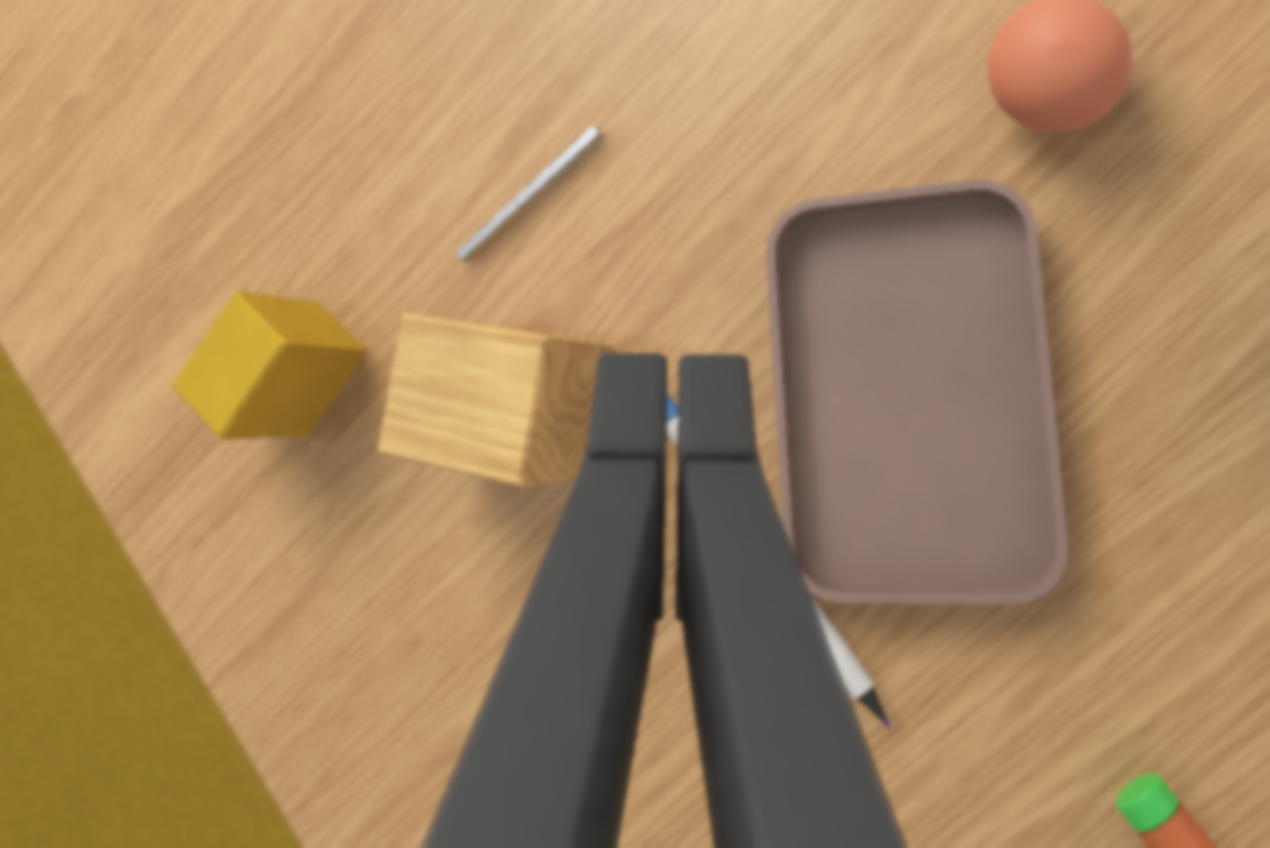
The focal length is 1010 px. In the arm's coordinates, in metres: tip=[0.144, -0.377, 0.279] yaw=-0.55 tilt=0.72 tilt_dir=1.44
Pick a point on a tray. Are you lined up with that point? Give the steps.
Tray: pixel (916, 395)
Where the gripper would land if it went straight down: (907, 415)
Error right in the image ~ 0.004 m
Error up in the image ~ 0.006 m
Image right, in the arm's axes = (cos(yaw), sin(yaw)) = (cos(-0.55), sin(-0.55)) = (0.853, -0.523)
Image up, in the arm's axes = (-sin(yaw), cos(yaw)) = (0.523, 0.853)
Move = error right * image right + error up * image up = 0.004 * (0.853, -0.523) + 0.006 * (0.523, 0.853) = (0.007, 0.003) m
Target = tip + move = (0.144, -0.377) + (0.007, 0.003) = (0.151, -0.374) m
Distance to move = sqrt(0.007**2 + 0.003**2) = 0.008 m
Lined up (within 0.02 m)? 0.008 < 0.02, so yes
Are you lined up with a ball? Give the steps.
Ball: pixel (1058, 64)
Where the gripper would land if it went straight down: (907, 415)
Error right in the image ~ 0.046 m
Error up in the image ~ 0.097 m
Image right, in the arm's axes = (cos(yaw), sin(yaw)) = (cos(-0.55), sin(-0.55)) = (0.853, -0.523)
Image up, in the arm's axes = (-sin(yaw), cos(yaw)) = (0.523, 0.853)
Move = error right * image right + error up * image up = 0.046 * (0.853, -0.523) + 0.097 * (0.523, 0.853) = (0.090, 0.059) m
Target = tip + move = (0.144, -0.377) + (0.090, 0.059) = (0.234, -0.318) m
Distance to move = sqrt(0.090**2 + 0.059**2) = 0.108 m
Lined up (within 0.02 m)? 0.108 >= 0.02, so no
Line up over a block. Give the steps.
Block: pixel (489, 400)
Where the gripper would land if it went straight down: (907, 415)
Error right in the image ~ -0.118 m
Error up in the image ~ 0.001 m
Image right, in the arm's axes = (cos(yaw), sin(yaw)) = (cos(-0.55), sin(-0.55)) = (0.853, -0.523)
Image up, in the arm's axes = (-sin(yaw), cos(yaw)) = (0.523, 0.853)
Move = error right * image right + error up * image up = -0.118 * (0.853, -0.523) + 0.001 * (0.523, 0.853) = (-0.100, 0.063) m
Target = tip + move = (0.144, -0.377) + (-0.100, 0.063) = (0.044, -0.314) m
Distance to move = sqrt((-0.100)**2 + 0.063**2) = 0.118 m
Already lined up (within 0.02 m)? 0.118 >= 0.02, so no
